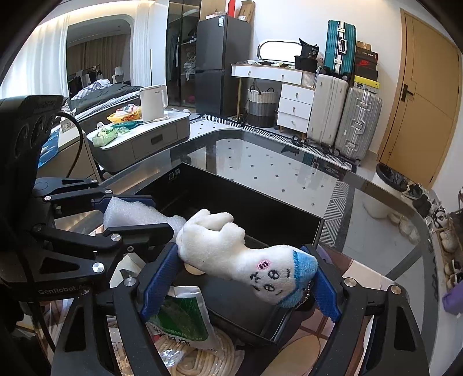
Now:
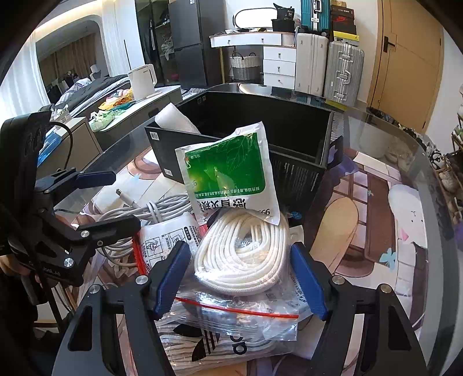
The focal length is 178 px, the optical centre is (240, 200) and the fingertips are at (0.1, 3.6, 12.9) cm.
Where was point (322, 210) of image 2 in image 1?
[277, 350]
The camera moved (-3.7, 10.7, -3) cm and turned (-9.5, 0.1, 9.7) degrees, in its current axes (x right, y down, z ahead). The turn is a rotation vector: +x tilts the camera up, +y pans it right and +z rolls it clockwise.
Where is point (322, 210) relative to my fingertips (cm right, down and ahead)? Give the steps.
Match in image 1: (277, 350)
Lens distortion: too large to triangulate
Depth ≈ 17.1 cm
Right of the camera ≈ 8.6 cm
Down from the camera ≈ 1.0 cm
Offset = (right, down, depth) − fingertips = (8.6, 1.0, 17.1) − (0.1, 3.6, 12.9) = (8.5, -2.6, 4.2) cm
Between the fingers? no
